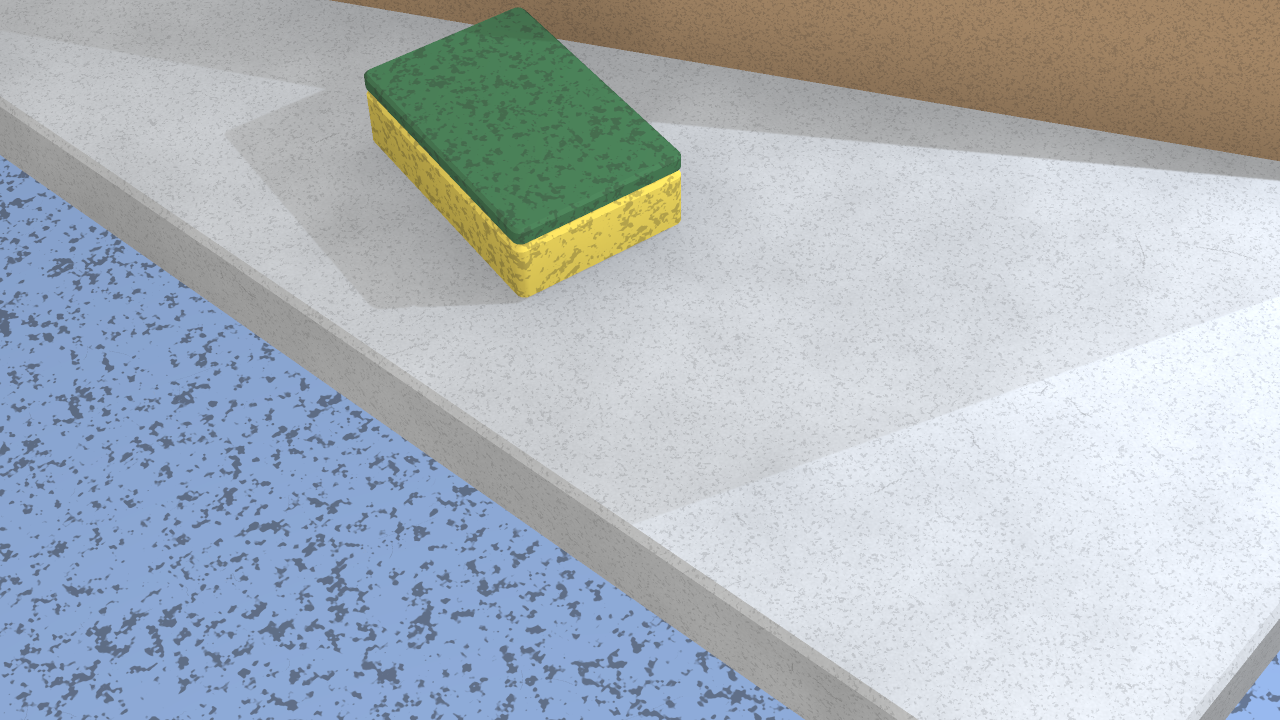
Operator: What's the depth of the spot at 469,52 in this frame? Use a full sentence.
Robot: From the lens, the spot at 469,52 is about 59.3 cm away.
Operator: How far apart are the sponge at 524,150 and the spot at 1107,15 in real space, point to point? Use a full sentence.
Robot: The direct distance between the sponge at 524,150 and the spot at 1107,15 works out to 17.3 cm.
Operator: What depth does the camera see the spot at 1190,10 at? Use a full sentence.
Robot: Along the camera's viewing axis, the spot at 1190,10 is 56.7 cm out.
